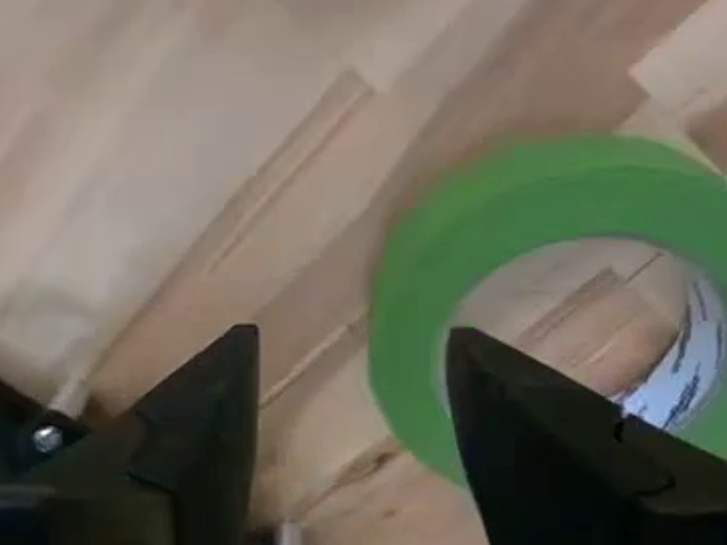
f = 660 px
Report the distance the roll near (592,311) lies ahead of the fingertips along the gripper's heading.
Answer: ~100 millimeters
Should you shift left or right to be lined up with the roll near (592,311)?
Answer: right
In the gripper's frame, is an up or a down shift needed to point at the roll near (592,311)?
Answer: down
